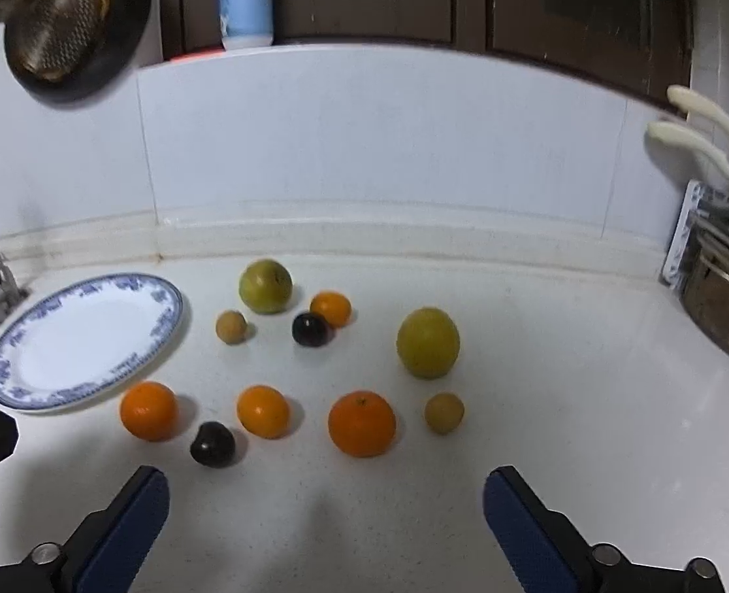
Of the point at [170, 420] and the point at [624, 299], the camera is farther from the point at [624, 299].
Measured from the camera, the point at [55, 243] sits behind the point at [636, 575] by 39.6 cm.
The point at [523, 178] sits 44.9 cm from the camera.
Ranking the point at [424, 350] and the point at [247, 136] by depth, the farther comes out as the point at [247, 136].
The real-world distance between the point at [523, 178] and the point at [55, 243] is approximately 62.7 cm.
